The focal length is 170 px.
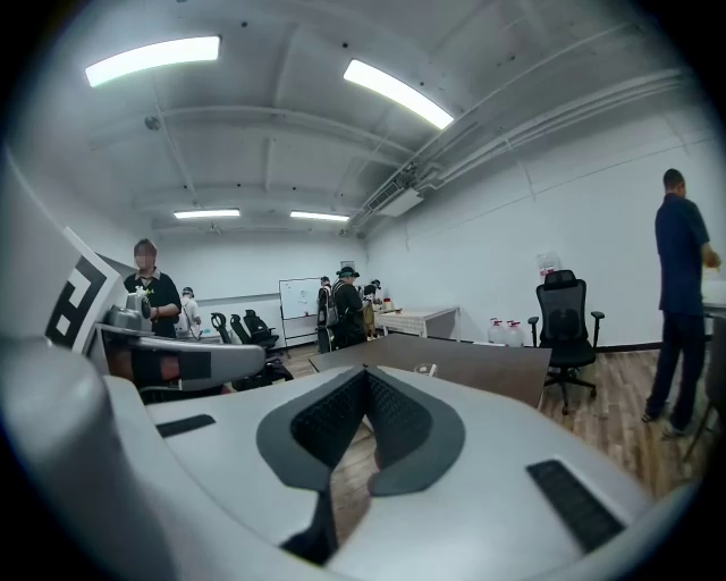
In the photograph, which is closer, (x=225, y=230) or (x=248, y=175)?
(x=248, y=175)

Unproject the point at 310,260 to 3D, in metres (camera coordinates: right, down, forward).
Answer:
(-1.656, -0.801, 5.001)

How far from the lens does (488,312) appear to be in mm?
2594

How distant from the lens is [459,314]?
311.4 centimetres

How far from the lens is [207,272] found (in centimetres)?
356.5

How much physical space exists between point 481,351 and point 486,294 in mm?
2228

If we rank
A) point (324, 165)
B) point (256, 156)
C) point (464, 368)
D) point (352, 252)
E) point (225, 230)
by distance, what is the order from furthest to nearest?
point (352, 252), point (225, 230), point (324, 165), point (256, 156), point (464, 368)

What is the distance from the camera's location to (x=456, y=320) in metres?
3.144

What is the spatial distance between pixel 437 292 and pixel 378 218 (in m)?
2.849

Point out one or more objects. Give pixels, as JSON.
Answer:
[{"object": "cup", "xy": [427, 369]}]

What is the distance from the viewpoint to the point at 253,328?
11.845 feet

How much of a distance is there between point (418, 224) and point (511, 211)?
204.4cm

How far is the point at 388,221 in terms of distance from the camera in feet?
15.403

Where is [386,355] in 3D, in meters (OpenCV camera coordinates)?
(0.147, 0.481, 1.148)

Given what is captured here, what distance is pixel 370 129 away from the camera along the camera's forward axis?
220.6cm

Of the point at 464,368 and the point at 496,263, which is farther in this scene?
the point at 496,263

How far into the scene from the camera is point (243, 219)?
3.741 m

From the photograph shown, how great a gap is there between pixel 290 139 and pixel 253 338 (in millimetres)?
3870
